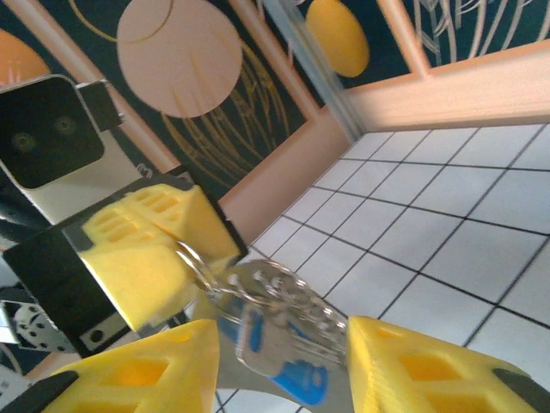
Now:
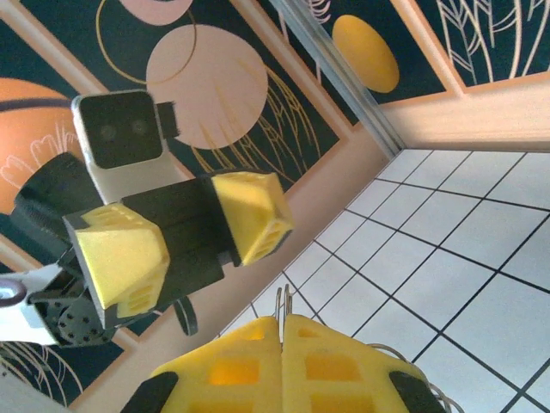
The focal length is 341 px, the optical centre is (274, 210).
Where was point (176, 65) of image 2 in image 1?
[150, 27]
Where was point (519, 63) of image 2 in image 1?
[480, 43]
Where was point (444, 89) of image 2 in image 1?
[409, 71]
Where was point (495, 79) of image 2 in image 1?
[457, 60]
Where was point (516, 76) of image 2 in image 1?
[476, 56]
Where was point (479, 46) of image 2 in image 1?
[446, 27]
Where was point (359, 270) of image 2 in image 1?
[333, 234]
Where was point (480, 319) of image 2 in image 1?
[455, 257]
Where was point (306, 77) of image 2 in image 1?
[279, 57]
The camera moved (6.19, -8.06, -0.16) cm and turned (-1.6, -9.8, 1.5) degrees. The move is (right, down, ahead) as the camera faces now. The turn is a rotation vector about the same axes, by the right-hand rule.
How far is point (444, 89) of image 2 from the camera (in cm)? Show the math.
Same point in image 1: (409, 71)
Lens distortion: small
Corrected for the turn = (409, 71) rotated by (1.6, 9.8, -1.5) degrees = (480, 42)
Parallax in y = 42 - 89 = -47 px
Pixels from centre = 42 - 210 = -168 px
Depth = (focal length × move down - pixels from centre × move ahead) / parallax = (341 × (-8.06) - (-168) × (-0.16)) / (-47) = (-2748.46 - 26.88) / (-47) = -2775.34 / (-47) = 59.0 cm
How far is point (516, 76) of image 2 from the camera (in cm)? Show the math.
Same point in image 1: (476, 56)
Lens distortion: small
Corrected for the turn = (476, 56) rotated by (1.6, 9.8, -1.5) degrees = (563, 16)
Parallax in y = 16 - 76 = -60 px
Pixels from centre = 16 - 210 = -194 px
Depth = (focal length × move down - pixels from centre × move ahead) / parallax = (341 × (-8.06) - (-194) × (-0.16)) / (-60) = (-2748.46 - 31.04) / (-60) = -2779.5 / (-60) = 46.3 cm
